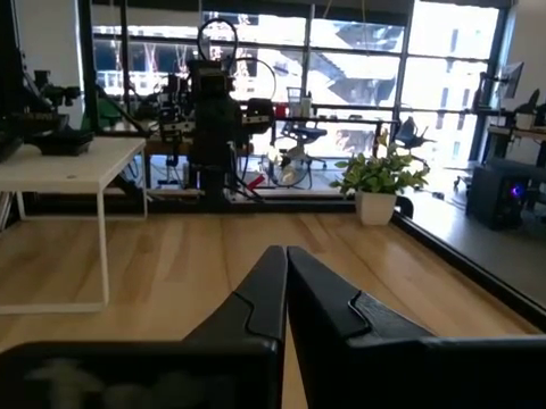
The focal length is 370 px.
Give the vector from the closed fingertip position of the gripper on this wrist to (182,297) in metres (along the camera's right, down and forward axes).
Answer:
(-0.118, 0.097, 0.345)

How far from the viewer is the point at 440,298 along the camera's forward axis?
1.602 ft

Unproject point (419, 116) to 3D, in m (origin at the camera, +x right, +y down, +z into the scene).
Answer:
(2.012, -1.217, 5.159)

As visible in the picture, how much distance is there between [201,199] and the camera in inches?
30.26

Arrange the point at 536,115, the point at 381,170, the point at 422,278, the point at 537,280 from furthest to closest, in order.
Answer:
the point at 536,115
the point at 537,280
the point at 381,170
the point at 422,278

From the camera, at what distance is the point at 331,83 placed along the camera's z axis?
495.5 cm

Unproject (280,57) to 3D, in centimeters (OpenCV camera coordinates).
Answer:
(9.3, -192.4, 481.8)

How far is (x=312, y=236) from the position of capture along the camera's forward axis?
67.4cm

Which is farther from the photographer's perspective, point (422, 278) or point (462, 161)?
point (462, 161)

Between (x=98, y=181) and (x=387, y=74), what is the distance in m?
5.241

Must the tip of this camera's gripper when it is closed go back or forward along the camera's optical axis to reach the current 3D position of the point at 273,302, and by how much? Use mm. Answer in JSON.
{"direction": "back", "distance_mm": 39}

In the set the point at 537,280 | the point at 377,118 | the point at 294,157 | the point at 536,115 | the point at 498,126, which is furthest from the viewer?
the point at 377,118

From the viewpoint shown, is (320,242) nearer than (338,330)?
No

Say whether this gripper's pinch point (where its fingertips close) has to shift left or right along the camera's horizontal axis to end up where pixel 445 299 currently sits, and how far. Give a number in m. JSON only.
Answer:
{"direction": "right", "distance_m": 0.218}

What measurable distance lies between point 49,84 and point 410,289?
1895 millimetres

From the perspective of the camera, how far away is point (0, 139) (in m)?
0.408

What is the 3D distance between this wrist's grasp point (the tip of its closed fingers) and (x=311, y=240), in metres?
0.551

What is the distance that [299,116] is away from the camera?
461.3 cm

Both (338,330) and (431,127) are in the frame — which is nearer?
(338,330)

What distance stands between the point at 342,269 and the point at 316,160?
14.432ft

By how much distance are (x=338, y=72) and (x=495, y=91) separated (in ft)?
6.137

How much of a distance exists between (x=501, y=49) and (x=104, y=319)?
585.4cm

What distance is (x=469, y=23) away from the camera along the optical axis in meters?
4.977

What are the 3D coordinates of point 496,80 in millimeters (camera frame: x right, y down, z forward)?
(2581, -1440, 4330)

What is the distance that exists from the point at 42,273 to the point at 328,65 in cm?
493.2

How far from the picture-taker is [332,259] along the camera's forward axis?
58.3 centimetres

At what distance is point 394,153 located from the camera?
0.718 metres
